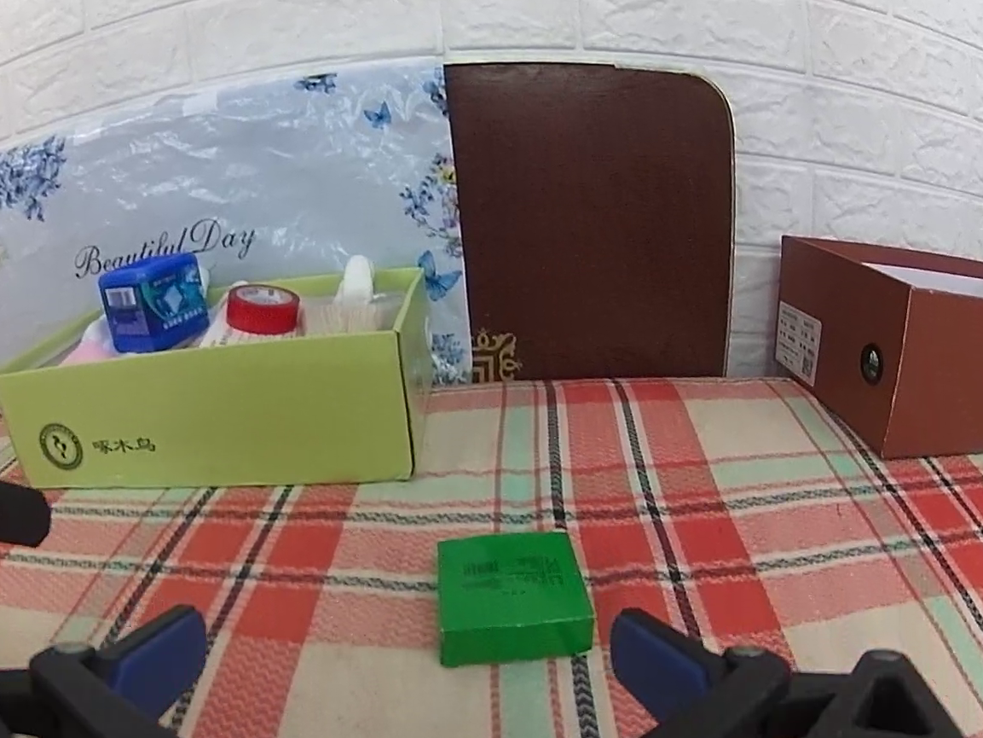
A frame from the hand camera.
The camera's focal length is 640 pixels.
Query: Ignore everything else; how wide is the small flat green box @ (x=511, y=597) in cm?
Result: 6 centimeters
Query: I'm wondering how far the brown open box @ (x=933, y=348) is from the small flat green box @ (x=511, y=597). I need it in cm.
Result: 30 centimeters
